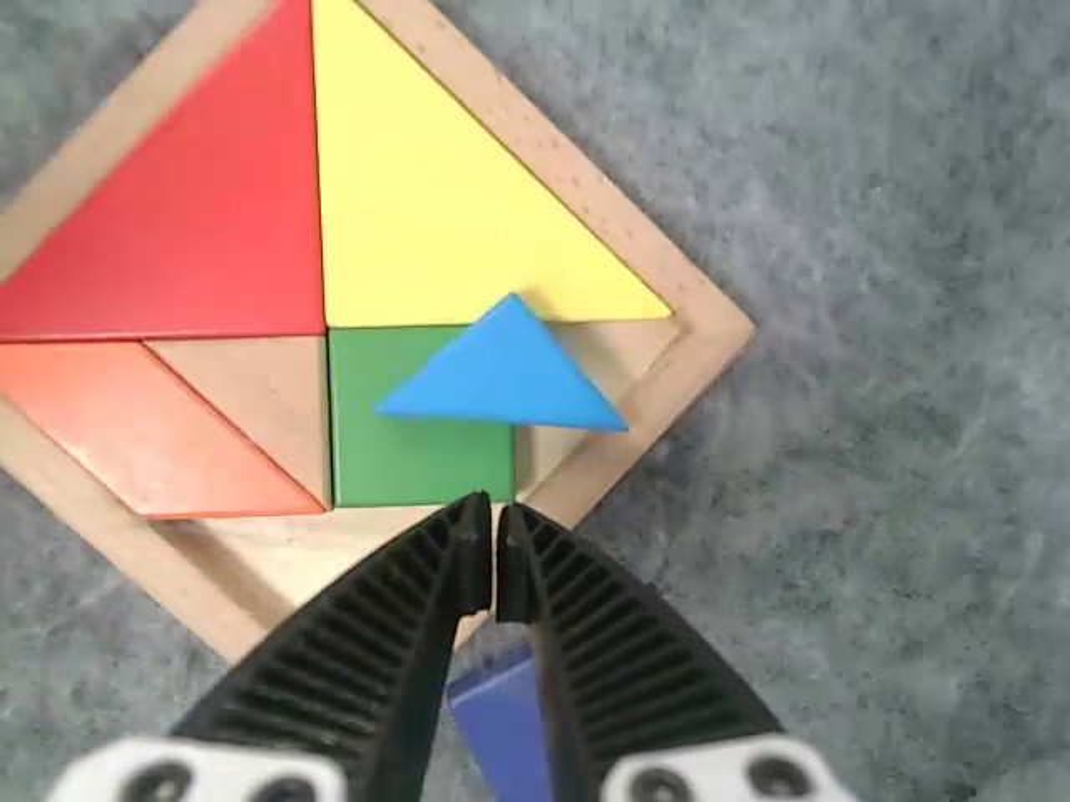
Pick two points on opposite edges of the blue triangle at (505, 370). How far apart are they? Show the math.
Real span ≈ 2.4 cm
Endpoints: (502, 421), (511, 294)
Span in the image = √((511 − 502)² + (421 − 294)²) = 127 px
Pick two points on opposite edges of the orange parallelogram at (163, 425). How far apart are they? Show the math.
Real span ≈ 2.5 cm
Endpoints: (109, 487), (193, 392)
Span in the image = √((193 − 109)² + (487 − 392)²) = 127 px
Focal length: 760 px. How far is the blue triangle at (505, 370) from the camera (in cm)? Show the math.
Depth = focal length × real span / span in the image = 760 × 2.4 / 127 = 14.4 cm
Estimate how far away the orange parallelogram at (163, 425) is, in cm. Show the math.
Depth = focal length × real span / span in the image = 760 × 2.5 / 127 = 15.0 cm
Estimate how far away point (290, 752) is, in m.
0.076
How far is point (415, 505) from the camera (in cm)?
15.2
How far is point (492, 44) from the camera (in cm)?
15.9
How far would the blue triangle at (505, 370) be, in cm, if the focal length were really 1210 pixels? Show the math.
Depth = focal length × real span / span in the image = 1210 × 2.4 / 127 = 22.9 cm
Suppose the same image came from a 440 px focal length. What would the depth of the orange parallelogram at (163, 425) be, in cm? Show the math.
Depth = focal length × real span / span in the image = 440 × 2.5 / 127 = 8.7 cm
